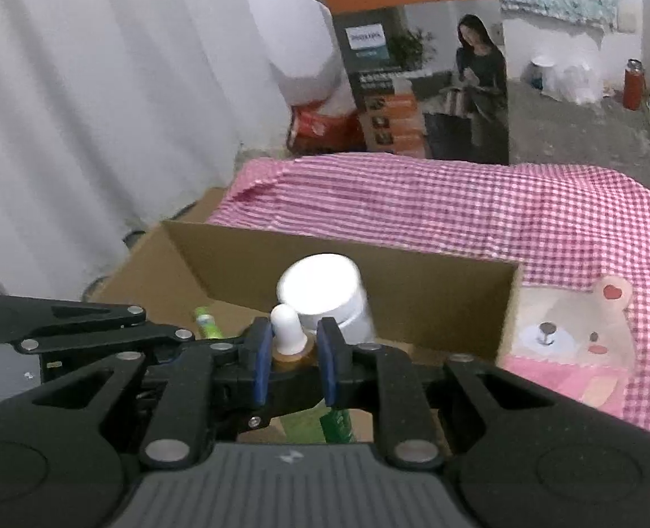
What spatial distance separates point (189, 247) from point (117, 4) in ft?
3.611

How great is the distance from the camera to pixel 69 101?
980 mm

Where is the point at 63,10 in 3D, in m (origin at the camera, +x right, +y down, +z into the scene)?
(-0.727, -0.706, 0.866)

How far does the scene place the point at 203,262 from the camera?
0.406 metres

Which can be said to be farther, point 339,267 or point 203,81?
point 203,81

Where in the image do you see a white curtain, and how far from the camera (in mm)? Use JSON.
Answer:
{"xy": [31, 80], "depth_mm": 867}

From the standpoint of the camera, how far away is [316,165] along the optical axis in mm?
535

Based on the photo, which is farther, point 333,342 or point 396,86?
point 396,86

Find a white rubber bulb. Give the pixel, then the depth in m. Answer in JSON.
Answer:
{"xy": [284, 325], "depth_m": 0.136}

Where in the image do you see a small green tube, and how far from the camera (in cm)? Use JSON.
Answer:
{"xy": [207, 323], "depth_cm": 41.0}

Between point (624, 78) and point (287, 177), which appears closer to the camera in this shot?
point (287, 177)

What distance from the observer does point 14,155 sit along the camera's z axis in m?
0.889

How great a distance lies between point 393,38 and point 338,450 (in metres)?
1.093

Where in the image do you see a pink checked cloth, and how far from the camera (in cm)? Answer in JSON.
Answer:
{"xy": [484, 216], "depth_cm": 42.7}

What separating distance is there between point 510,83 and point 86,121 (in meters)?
1.519

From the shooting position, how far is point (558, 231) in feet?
1.271

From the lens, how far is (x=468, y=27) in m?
0.876

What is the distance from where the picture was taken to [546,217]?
15.79 inches

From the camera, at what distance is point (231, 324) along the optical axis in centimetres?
42.3

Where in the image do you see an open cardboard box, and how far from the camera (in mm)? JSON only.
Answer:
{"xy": [399, 292], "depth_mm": 316}

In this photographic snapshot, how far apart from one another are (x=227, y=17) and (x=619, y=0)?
4.675 feet

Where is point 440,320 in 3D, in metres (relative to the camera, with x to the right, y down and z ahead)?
(0.089, 0.044, 0.318)
